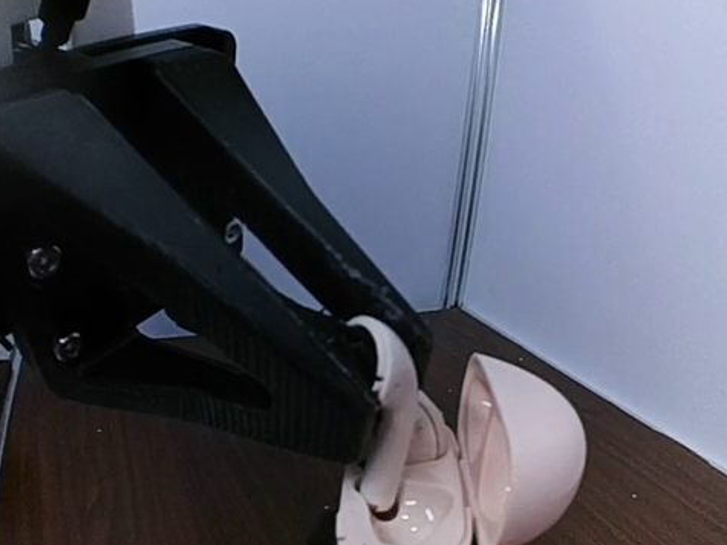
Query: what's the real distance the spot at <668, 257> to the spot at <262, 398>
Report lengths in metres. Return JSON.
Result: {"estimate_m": 0.623}
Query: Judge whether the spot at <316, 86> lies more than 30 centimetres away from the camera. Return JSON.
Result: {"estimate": true}
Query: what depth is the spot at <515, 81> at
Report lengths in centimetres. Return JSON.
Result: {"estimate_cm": 78.8}
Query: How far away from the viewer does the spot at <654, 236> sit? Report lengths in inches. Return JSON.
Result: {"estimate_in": 22.9}
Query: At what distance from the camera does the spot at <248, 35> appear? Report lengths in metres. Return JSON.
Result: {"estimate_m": 0.659}
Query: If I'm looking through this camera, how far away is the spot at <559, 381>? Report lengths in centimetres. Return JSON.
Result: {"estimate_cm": 67.1}
